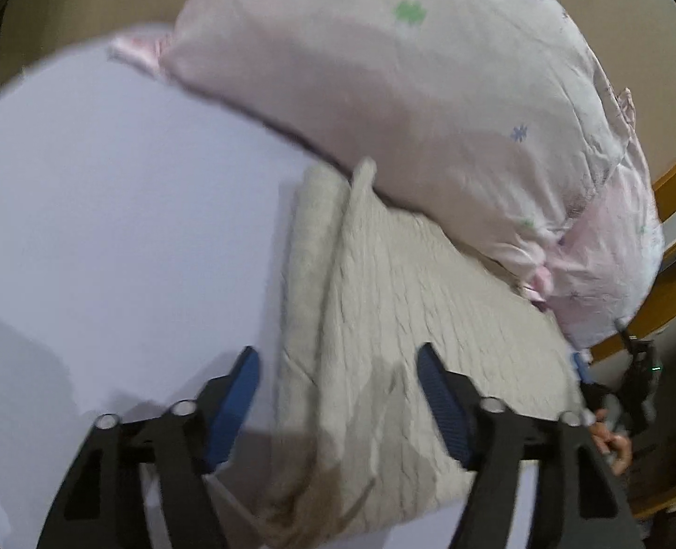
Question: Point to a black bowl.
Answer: not in view

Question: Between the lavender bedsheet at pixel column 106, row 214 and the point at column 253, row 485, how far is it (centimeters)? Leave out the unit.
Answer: 12.5

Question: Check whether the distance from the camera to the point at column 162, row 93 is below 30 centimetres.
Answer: yes

